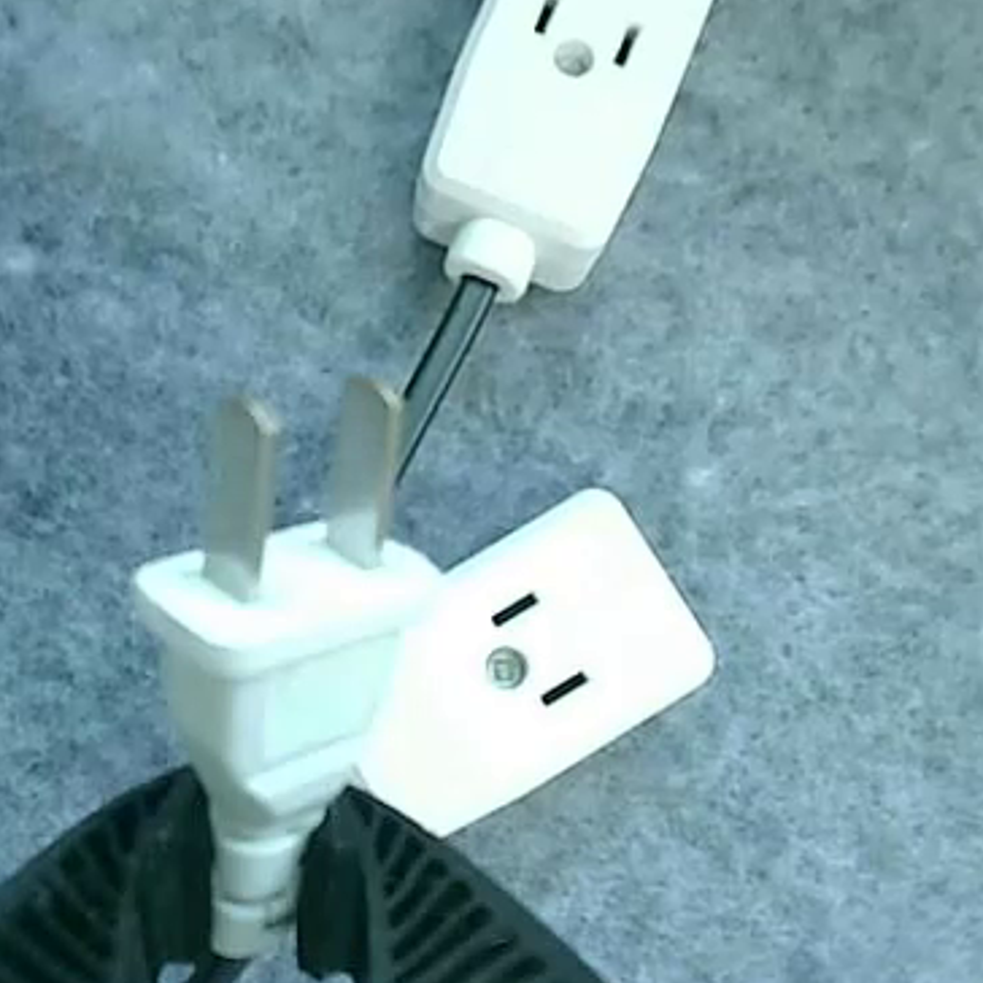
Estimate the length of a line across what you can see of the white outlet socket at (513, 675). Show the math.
Physical span ≈ 2.8 cm
Edges: (450, 573), (570, 766)
Span in the image = √((570 − 450)² + (766 − 573)²) = 227 px
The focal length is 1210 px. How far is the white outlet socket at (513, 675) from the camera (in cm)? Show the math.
Depth = focal length × physical span / span in the image = 1210 × 2.8 / 227 = 14.9 cm
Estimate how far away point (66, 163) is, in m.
0.177
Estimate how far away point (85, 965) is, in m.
0.095
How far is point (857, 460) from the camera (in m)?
0.179
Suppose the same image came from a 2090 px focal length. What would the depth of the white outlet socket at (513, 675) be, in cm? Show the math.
Depth = focal length × physical span / span in the image = 2090 × 2.8 / 227 = 25.8 cm
